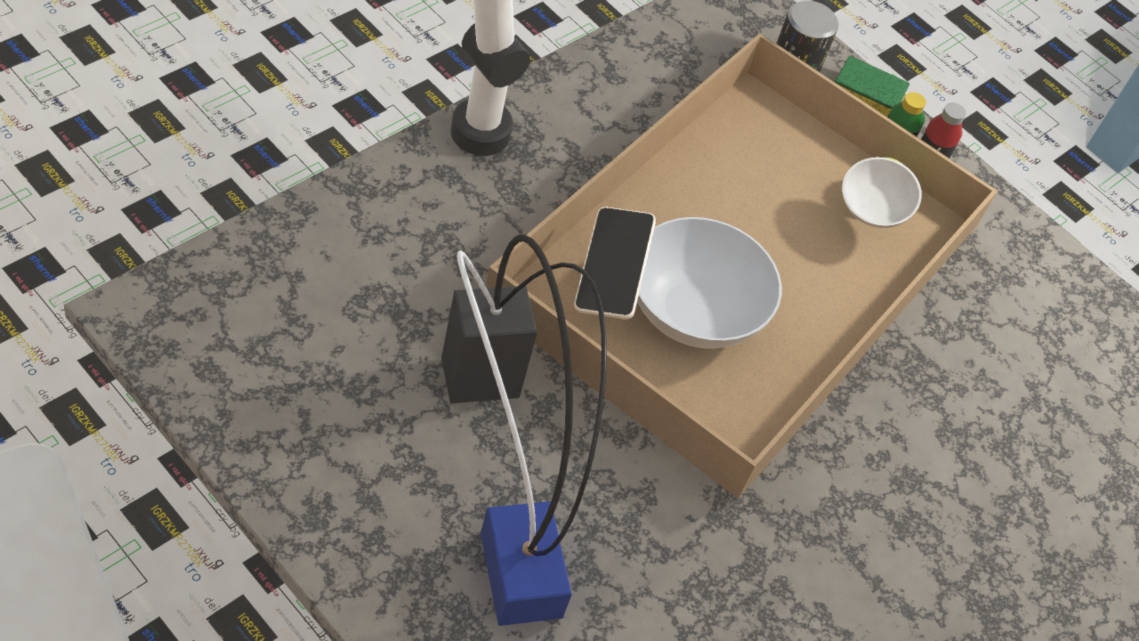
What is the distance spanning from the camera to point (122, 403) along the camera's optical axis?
281.5 cm

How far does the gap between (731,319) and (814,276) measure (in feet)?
0.494

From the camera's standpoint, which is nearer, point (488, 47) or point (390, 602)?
point (390, 602)

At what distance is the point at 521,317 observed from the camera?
71.63 inches

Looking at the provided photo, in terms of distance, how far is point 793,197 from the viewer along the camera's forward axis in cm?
219.1

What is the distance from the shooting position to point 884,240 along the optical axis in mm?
2173

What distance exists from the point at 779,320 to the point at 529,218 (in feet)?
1.145

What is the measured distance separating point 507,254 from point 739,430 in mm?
408

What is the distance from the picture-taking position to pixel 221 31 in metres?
3.380

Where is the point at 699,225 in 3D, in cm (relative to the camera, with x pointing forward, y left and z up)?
(205.3, -16.7, 12.2)

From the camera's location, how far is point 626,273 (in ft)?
6.441

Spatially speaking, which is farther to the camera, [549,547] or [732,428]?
[732,428]

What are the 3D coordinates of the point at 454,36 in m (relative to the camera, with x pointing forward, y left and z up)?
(3.490, 0.251, 0.618)

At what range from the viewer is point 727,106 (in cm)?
227.2

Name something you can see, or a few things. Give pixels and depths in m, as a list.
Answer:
- phone (616, 262): 1.973 m
- bowl (881, 192): 2.147 m

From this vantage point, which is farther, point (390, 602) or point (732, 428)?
point (732, 428)

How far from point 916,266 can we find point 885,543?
1.431 ft

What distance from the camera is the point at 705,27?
2.365m
